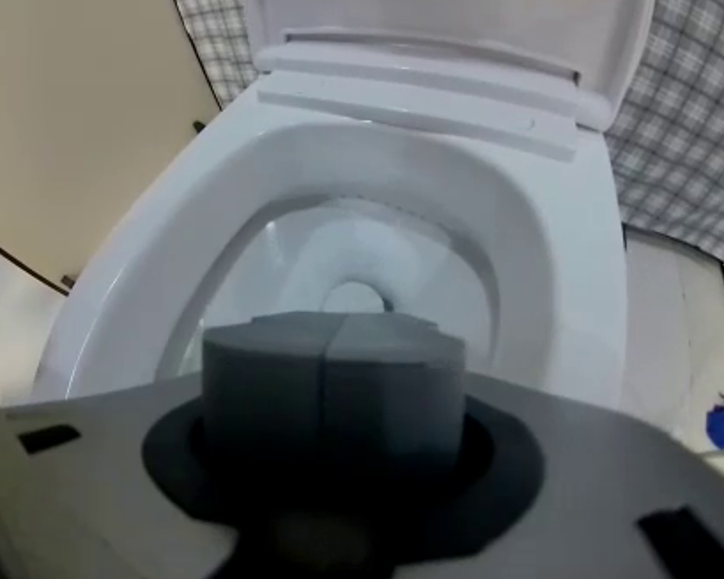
Input: Please tell me the depth of the point at x=310, y=45 as seen from the camera.
Output: 19.4 centimetres
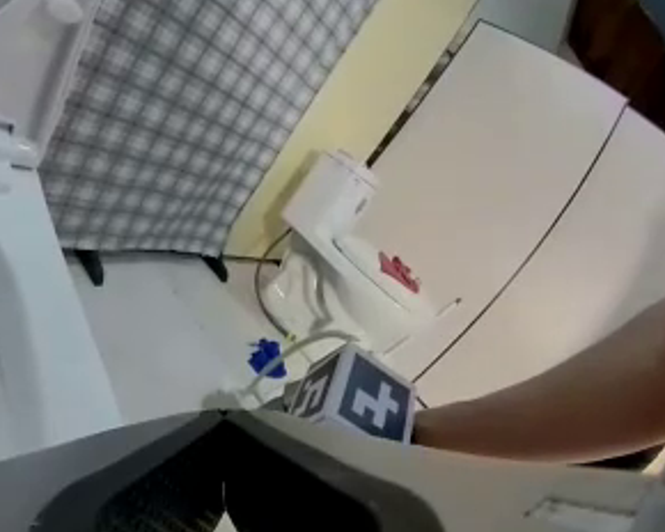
Input: Please tell me the depth of the point at x=42, y=264 as seen from the camera.
Output: 20.8 centimetres
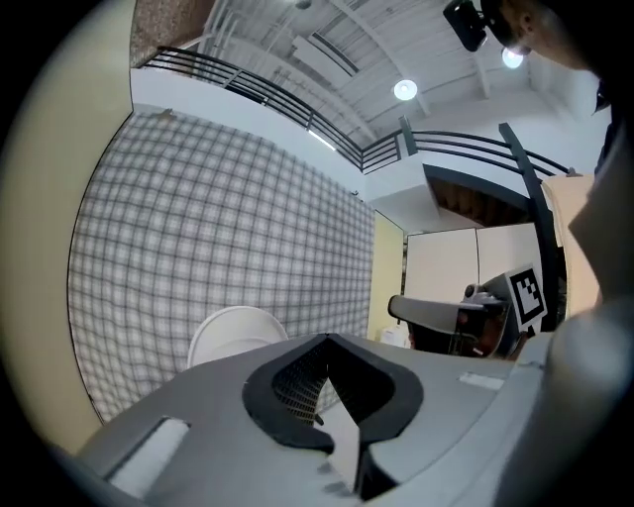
Input: Please tell me the depth of the point at x=390, y=352 as seen from the camera.
Output: 7.1 centimetres
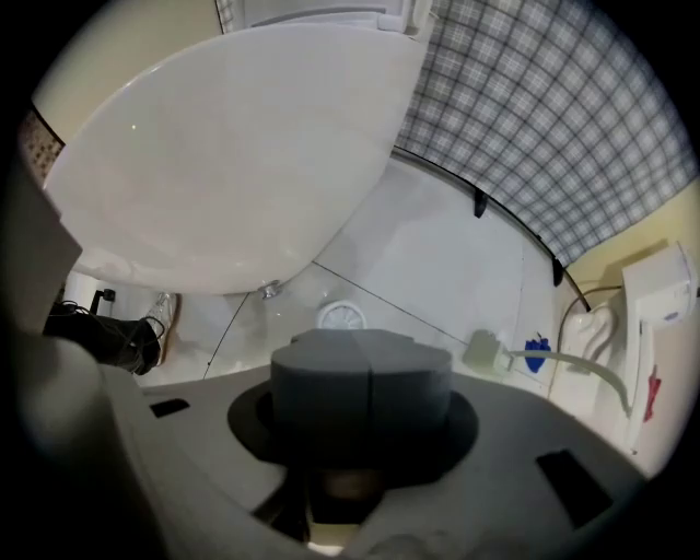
Input: Please tell me the depth of the point at x=387, y=201 as seen from the camera.
Output: 49.7 centimetres
